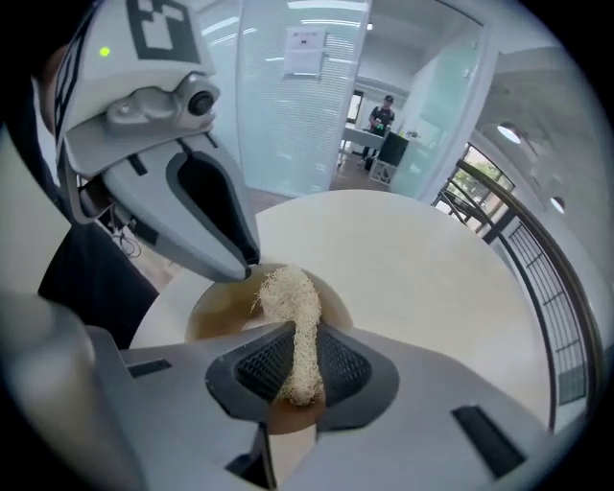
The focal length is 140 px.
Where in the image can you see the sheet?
(307,51)

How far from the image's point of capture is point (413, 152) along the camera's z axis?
4.502 ft

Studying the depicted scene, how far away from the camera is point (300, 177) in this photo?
1477 mm

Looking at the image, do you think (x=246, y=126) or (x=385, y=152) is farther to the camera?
(x=385, y=152)

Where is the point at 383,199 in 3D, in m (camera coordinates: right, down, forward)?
(0.194, -0.124, 0.332)

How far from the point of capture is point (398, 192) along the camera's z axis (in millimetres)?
1659

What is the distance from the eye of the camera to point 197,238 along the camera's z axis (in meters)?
0.07

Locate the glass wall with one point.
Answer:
(279, 126)

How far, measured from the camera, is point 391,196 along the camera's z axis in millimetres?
358

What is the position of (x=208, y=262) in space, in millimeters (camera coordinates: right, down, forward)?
(-56, 8, 73)

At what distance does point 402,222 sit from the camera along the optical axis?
278 mm

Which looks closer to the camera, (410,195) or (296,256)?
(296,256)

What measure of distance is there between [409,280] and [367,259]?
0.228 feet

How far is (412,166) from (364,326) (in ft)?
6.68

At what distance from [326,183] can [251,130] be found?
98.3cm

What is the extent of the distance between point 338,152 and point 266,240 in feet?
4.60

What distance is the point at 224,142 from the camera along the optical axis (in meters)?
1.34

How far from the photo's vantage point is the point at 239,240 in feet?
0.34

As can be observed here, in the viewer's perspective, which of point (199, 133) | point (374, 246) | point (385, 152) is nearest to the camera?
point (199, 133)
